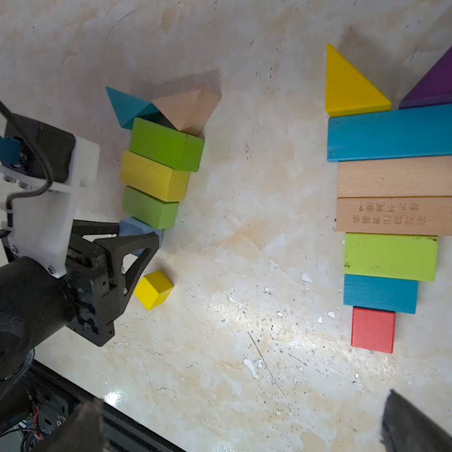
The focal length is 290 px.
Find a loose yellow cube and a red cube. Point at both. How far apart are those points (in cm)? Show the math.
Loose yellow cube: pixel (153, 290), depth: about 29.9 cm
Red cube: pixel (373, 329), depth: about 22.5 cm
Gap across the image: about 19.3 cm
Depth gap = 29.9 - 22.5 = 7.4 cm
Straight-line distance = sqrt(gap across the image^2 + depth gap^2) = sqrt(19.3^2 + 7.4^2) = 20.7 cm
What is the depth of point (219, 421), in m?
0.32
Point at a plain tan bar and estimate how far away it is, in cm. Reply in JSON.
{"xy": [397, 177], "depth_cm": 20.4}
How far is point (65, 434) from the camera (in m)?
0.08
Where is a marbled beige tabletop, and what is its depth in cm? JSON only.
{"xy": [242, 280], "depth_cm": 28.3}
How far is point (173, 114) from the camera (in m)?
0.26
